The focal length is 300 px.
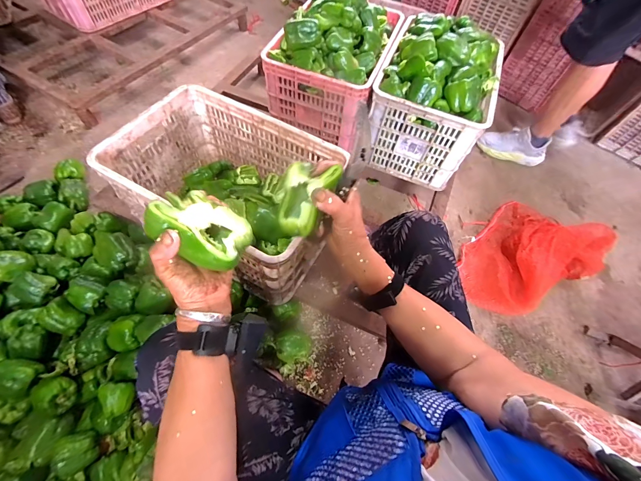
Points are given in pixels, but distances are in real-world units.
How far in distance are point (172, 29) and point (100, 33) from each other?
32.4cm

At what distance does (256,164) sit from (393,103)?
1.424 feet

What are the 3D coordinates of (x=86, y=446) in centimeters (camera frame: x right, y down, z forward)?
(-51.3, 45.2, 65.8)

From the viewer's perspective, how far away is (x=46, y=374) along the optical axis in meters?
0.712

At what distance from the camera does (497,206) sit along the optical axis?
112.6 centimetres

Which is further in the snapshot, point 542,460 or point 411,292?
point 411,292

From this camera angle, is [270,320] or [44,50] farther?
[44,50]

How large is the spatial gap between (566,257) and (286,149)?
2.916ft

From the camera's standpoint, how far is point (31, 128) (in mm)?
1246

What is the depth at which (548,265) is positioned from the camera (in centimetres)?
88.1

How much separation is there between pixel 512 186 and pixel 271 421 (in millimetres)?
1165

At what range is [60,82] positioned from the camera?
1.285 m

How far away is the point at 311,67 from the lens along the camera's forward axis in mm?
862

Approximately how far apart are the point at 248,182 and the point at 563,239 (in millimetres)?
954

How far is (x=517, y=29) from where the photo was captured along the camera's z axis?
111.9cm

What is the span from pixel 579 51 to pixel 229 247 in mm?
1058

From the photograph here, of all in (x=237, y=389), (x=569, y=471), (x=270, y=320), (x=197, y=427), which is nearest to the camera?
(x=569, y=471)

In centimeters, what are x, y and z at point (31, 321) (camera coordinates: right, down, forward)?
(-75.1, 20.9, 77.8)

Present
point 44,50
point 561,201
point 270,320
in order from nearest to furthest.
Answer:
1. point 270,320
2. point 561,201
3. point 44,50

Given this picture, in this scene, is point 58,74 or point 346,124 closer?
point 346,124

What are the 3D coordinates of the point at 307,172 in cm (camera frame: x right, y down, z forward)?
(-1.7, -9.1, 40.1)

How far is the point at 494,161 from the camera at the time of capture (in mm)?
1168

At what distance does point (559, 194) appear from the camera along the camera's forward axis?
42.81 inches
